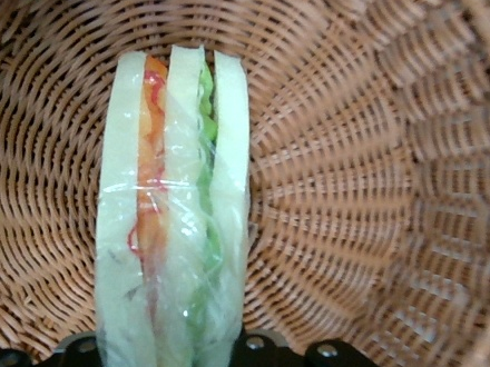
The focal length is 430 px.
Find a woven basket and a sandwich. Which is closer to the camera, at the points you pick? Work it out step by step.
Woven basket: at (409, 124), depth ≈ 20.4 cm
Sandwich: at (173, 234), depth ≈ 13.0 cm
Depths: 13.0 < 20.4
Closer: sandwich
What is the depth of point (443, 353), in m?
0.189
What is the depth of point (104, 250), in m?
0.127
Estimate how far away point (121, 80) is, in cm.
14.8
